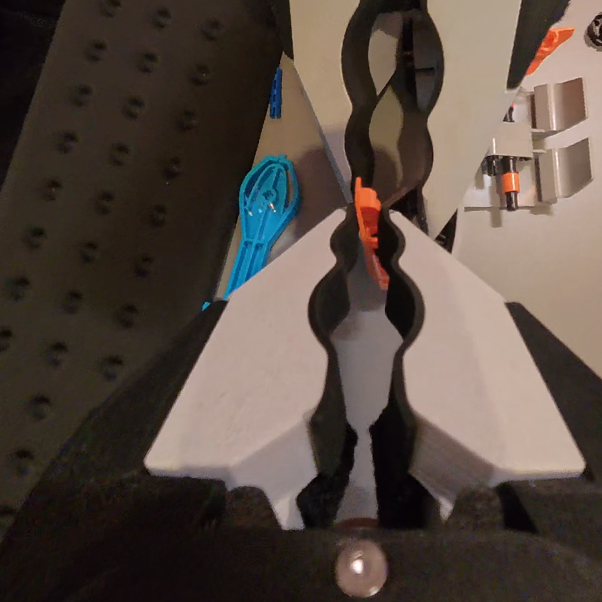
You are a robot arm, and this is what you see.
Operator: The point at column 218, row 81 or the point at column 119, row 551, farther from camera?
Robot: The point at column 218, row 81
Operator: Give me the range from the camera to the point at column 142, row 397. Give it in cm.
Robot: Approx. 8.0 centimetres
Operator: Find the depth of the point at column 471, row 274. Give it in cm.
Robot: Approx. 9.8 centimetres
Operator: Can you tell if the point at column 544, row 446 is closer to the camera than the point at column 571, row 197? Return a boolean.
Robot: True
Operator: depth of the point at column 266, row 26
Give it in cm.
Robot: Approx. 20.1 centimetres
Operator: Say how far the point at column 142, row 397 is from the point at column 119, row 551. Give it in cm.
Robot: Approx. 2.4 centimetres
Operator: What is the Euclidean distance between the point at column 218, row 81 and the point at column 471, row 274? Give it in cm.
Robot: Approx. 15.5 centimetres
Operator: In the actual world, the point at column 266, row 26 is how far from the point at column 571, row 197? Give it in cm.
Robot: Approx. 16.3 centimetres
